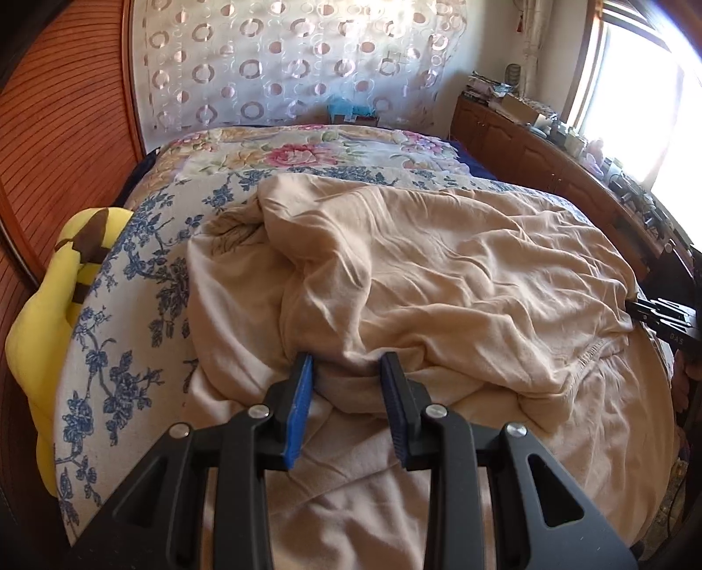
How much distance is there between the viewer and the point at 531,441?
55 millimetres

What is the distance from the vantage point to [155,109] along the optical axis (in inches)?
45.99

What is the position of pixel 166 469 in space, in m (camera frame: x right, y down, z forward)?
(-0.049, 0.048, 0.049)

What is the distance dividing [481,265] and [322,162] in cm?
86.1

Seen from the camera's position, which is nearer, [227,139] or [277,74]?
[227,139]

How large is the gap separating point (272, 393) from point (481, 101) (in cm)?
223.0

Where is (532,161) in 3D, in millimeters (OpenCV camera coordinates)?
(1087, -769, 1187)

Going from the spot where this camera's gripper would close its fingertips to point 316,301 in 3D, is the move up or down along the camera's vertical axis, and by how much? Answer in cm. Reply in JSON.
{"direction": "up", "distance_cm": 3.1}

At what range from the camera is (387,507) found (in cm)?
8.8

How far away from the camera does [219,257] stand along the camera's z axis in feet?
0.515

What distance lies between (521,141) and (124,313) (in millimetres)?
1880

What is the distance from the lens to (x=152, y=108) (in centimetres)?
115.2

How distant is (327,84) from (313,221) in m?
1.887

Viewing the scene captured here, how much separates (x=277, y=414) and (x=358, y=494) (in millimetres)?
58

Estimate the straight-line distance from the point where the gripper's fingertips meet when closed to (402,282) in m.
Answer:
0.050

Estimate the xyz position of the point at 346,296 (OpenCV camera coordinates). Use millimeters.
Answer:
(-1, 2, 121)

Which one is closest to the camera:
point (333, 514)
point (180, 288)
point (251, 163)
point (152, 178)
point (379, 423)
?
point (333, 514)

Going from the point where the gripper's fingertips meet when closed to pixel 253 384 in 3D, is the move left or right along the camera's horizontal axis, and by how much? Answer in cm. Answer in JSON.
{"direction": "left", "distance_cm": 4.0}

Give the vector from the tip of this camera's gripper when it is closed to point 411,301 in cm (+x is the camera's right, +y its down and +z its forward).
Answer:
(3.2, -2.9, 0.6)

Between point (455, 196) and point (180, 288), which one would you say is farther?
point (455, 196)

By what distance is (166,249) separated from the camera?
17.0cm

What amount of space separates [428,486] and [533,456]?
0.064 m

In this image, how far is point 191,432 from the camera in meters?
0.062

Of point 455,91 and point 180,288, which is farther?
point 455,91

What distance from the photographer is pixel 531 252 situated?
0.189 metres

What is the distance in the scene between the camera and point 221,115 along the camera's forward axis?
4.582 feet

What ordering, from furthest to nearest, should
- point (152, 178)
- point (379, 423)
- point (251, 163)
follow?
point (251, 163)
point (152, 178)
point (379, 423)
